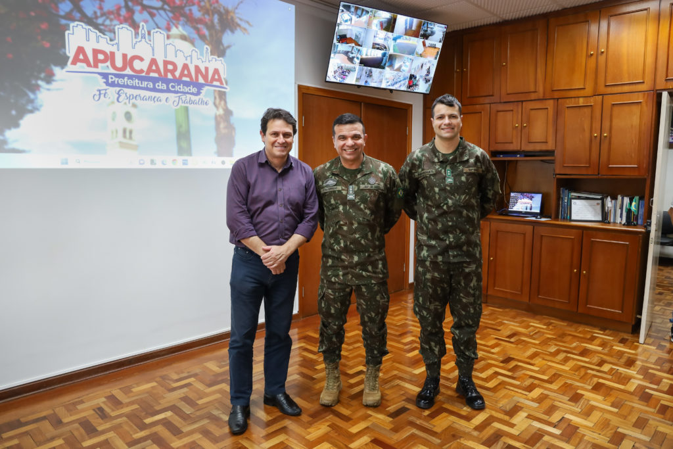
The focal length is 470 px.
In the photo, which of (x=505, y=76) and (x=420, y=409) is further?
(x=505, y=76)

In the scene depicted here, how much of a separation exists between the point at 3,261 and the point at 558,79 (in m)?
4.40

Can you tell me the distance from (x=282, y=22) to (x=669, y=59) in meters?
3.01

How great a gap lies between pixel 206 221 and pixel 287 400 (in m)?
1.52

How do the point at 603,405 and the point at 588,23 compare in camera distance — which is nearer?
the point at 603,405

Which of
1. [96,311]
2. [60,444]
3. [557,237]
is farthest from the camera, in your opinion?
[557,237]

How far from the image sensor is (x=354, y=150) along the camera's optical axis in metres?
2.38

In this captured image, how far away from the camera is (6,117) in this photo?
2.55 meters

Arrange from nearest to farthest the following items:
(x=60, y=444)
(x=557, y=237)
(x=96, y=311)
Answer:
(x=60, y=444), (x=96, y=311), (x=557, y=237)

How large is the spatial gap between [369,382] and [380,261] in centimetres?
71

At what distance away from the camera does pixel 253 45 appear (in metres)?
3.57

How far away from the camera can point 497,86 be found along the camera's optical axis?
452 centimetres

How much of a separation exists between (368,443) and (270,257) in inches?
40.0

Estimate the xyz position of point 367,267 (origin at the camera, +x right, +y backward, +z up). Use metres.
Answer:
(0.16, -2.44, -0.22)

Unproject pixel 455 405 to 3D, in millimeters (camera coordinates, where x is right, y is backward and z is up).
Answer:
(665, -2617, -1017)

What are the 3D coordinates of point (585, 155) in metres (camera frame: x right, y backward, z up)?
(2.17, -4.07, 0.60)

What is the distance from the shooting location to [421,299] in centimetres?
261

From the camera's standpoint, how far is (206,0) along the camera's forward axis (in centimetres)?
328

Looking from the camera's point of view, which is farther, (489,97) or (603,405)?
(489,97)

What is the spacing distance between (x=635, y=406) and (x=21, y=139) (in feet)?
12.3

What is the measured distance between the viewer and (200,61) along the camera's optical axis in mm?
3289

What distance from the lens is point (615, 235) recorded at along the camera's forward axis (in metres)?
3.86

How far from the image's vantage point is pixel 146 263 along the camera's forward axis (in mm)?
3174
